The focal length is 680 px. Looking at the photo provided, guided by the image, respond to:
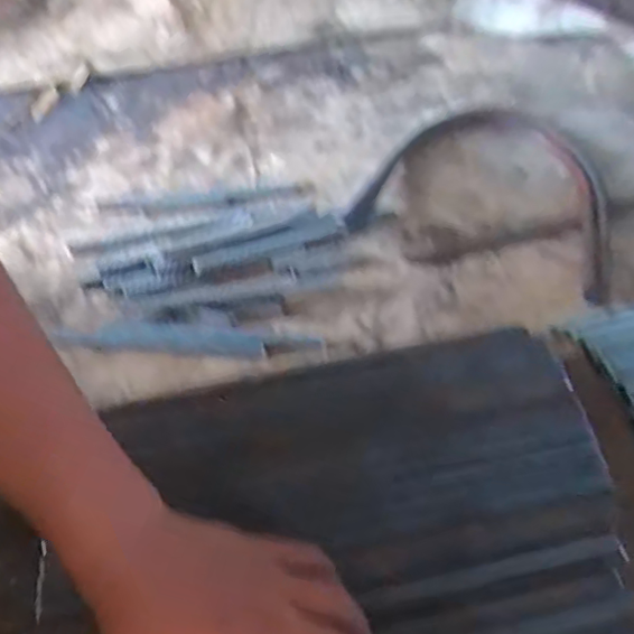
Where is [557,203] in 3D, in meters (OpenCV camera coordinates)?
(0.217, -0.103, 0.613)

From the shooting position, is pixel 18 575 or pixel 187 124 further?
pixel 187 124

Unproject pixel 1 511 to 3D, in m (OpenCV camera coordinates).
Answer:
(-0.210, 0.130, 0.451)

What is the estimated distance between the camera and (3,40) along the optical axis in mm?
778

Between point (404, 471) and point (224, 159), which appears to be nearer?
point (404, 471)

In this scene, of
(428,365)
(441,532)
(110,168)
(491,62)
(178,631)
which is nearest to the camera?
(178,631)

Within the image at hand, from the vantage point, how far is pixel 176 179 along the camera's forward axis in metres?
0.660

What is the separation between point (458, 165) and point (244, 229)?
21.9cm

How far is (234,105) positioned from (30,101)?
228 millimetres

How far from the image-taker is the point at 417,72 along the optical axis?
29.99 inches

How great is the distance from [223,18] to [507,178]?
43.9 cm

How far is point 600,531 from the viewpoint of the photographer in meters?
0.413

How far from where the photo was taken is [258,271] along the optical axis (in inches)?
22.62

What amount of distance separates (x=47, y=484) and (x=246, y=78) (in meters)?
0.574

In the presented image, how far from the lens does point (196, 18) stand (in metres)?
0.834

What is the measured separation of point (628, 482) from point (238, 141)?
18.72 inches

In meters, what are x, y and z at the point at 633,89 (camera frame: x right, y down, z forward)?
(0.363, -0.262, 0.777)

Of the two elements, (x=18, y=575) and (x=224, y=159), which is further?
(x=224, y=159)

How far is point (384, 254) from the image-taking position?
0.584 metres

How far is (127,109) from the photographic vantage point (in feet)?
2.427

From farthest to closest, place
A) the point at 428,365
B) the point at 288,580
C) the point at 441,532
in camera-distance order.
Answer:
the point at 428,365
the point at 441,532
the point at 288,580

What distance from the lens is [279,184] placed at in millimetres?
659

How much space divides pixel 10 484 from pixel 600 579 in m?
0.331
